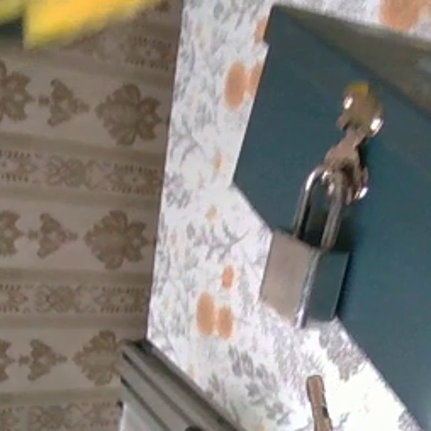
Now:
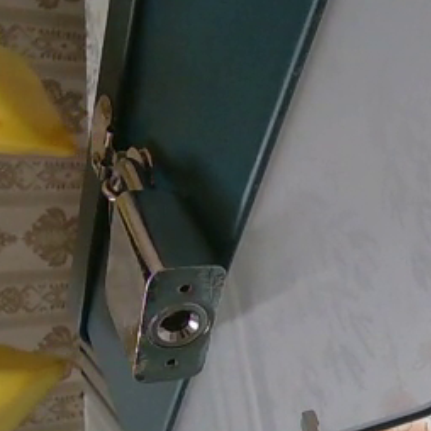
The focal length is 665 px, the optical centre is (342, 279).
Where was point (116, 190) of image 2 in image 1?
moved
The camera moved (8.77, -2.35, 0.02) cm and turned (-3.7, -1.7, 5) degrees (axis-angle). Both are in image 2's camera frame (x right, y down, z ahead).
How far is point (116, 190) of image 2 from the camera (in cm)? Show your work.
In image 1: it moved, so can't triangulate
Depth by eye ~ 14.6 cm
